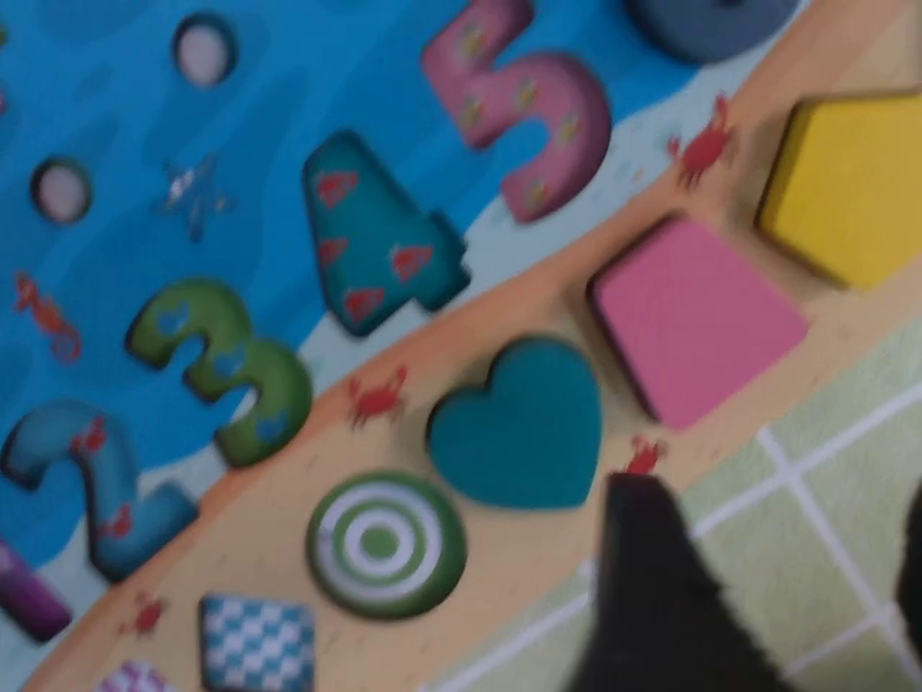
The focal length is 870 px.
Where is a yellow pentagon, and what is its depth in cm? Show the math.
Pixel: (850, 182)
Endpoints: (838, 95), (838, 283)
Size in pixels = 283 - 95 = 188 px
True size ≈ 3.5 cm
Distance = focal length * true size / size in pixels = 870 * 3.5 / 188 = 16.2 cm
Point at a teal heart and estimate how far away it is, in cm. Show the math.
Pixel: (520, 424)
Endpoints: (428, 421), (601, 421)
Size in pixels = 601 - 428 = 173 px
True size ≈ 3.6 cm
Distance = focal length * true size / size in pixels = 870 * 3.6 / 173 = 18.1 cm
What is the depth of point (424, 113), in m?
0.17
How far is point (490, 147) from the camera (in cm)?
17.3
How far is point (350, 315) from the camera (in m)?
0.18
